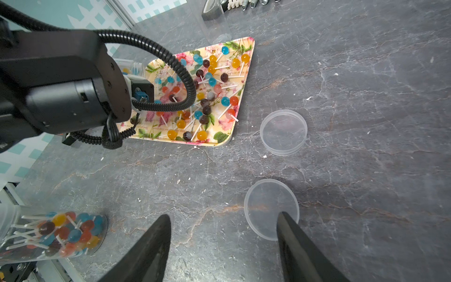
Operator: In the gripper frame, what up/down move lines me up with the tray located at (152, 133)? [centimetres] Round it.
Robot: down by 4 cm
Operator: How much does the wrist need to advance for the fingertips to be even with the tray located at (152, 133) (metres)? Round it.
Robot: 0.22 m
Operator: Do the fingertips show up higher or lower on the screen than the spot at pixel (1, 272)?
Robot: higher
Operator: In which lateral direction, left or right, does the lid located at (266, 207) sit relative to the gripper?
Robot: right
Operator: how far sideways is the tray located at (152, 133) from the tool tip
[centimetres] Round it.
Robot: left by 14 cm
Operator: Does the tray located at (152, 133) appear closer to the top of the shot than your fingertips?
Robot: yes
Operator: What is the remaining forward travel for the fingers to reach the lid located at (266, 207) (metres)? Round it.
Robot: 0.06 m
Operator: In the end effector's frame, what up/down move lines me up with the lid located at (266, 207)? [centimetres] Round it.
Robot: down by 5 cm
